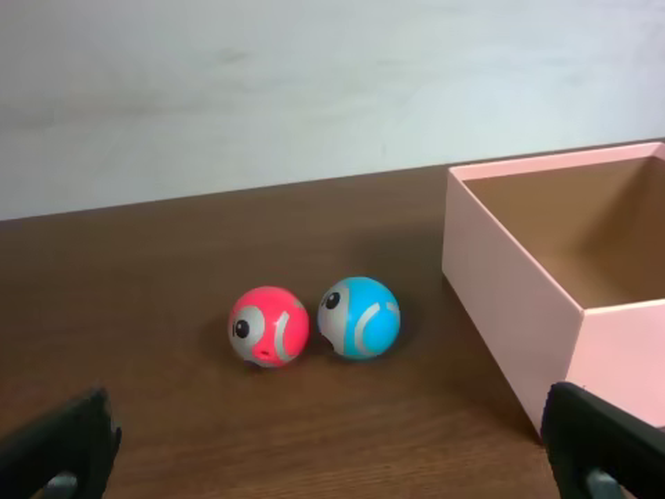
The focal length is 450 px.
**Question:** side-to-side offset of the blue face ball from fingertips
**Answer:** right by 16 millimeters

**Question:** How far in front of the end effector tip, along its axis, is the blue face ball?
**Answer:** 182 millimeters

